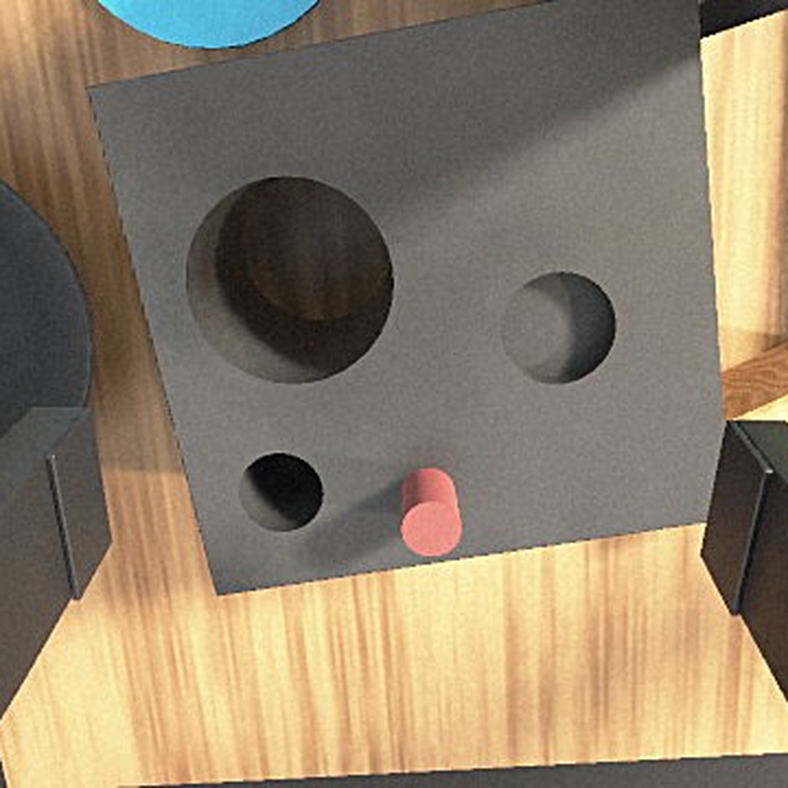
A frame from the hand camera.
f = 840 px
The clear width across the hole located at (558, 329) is 1 inch.
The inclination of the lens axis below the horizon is 74 deg.
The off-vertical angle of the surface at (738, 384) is 0 deg.
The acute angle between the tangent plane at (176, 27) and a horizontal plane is 0 deg.
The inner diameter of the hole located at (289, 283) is 2 inches.
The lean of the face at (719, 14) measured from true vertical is 0 deg.
